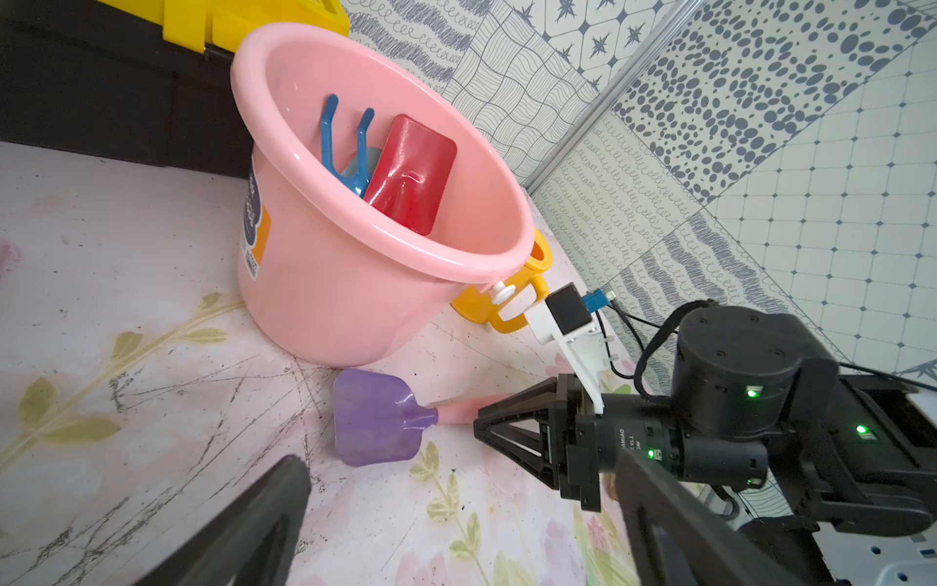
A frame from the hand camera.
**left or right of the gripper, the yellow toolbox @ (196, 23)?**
left

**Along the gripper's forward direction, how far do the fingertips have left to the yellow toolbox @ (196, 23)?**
0.210 m

